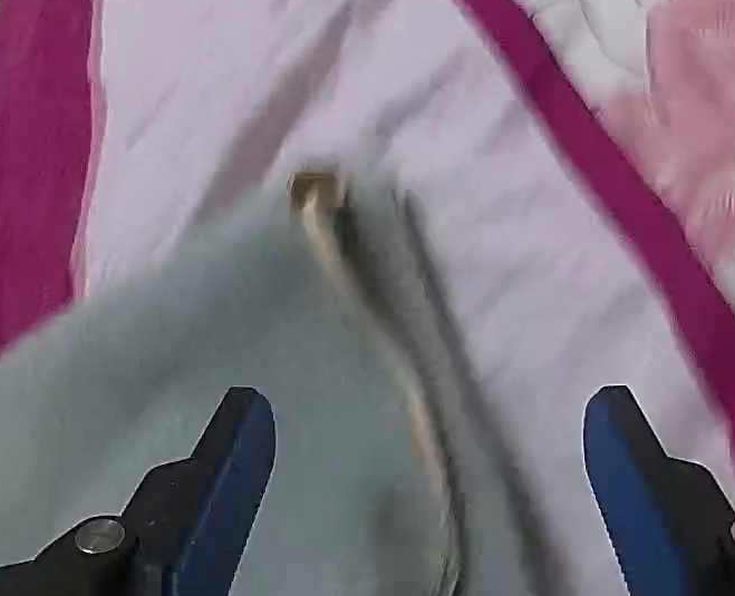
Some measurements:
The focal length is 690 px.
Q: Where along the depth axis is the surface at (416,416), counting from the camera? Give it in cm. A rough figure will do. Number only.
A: 15
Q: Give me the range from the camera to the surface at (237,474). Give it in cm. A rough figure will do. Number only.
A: 10
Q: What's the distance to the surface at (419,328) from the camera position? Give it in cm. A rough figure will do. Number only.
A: 16
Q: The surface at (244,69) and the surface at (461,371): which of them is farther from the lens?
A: surface at (244,69)
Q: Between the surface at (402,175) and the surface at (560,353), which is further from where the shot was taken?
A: surface at (402,175)
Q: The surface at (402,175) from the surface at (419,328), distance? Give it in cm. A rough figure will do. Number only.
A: 4
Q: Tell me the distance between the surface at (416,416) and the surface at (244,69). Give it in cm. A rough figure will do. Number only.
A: 15
